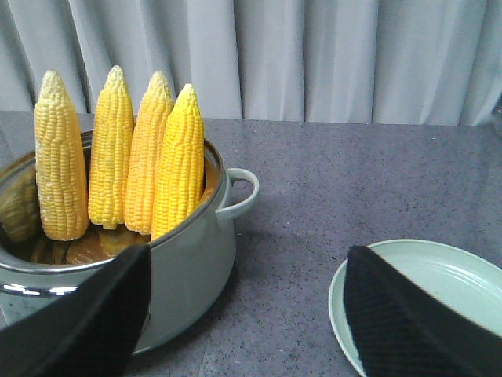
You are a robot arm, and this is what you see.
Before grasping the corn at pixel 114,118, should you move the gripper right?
No.
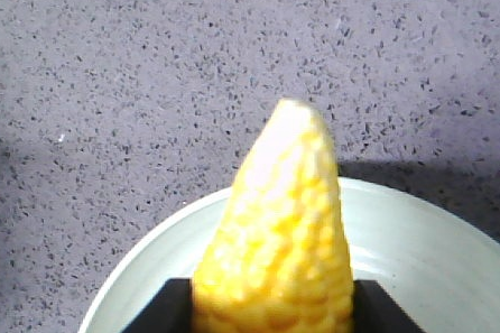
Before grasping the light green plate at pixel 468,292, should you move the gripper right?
Yes.
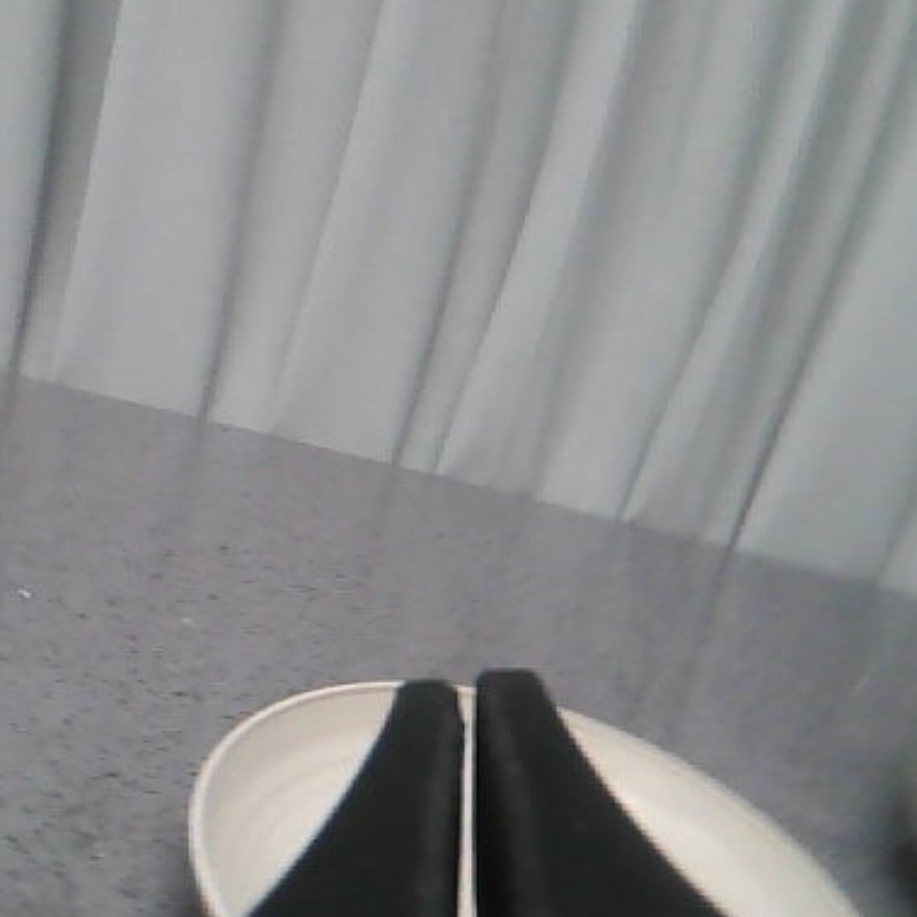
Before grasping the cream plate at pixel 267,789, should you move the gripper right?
No.
